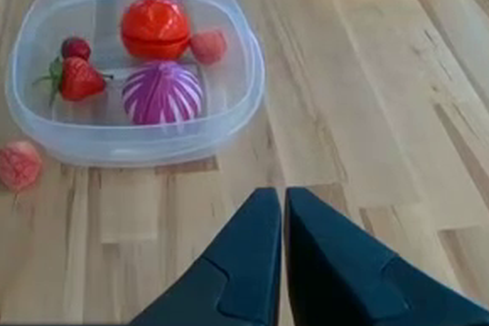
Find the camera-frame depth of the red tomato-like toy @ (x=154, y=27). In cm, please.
approx. 42 cm
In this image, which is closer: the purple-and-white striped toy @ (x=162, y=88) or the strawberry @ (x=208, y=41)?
the purple-and-white striped toy
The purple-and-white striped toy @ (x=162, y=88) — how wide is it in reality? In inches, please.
approx. 2 in
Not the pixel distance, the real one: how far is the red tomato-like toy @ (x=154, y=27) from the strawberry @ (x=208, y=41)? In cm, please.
approx. 5 cm
